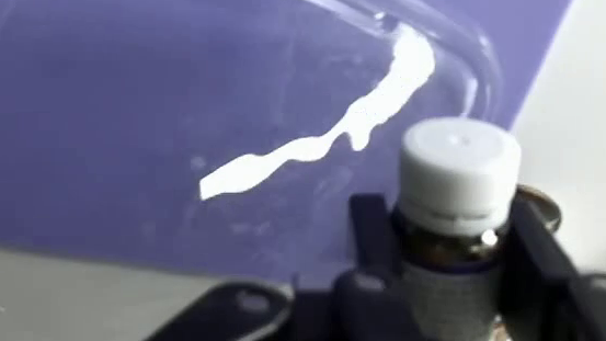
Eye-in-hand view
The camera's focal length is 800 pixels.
The distance between the lens and the spot at pixel <33, 69> is 216 mm.
The spot at pixel <354, 180> lies at a distance from the spot at pixel <33, 69> of about 98 mm.
The range from the camera to the spot at pixel <504, 46> is 227 mm.
distance from the spot at pixel <504, 46> to the spot at pixel <488, 94> is roughly 16 mm
From the lens, the spot at pixel <354, 180> is about 247 mm away.
The spot at pixel <488, 94> sits 236 mm from the camera.
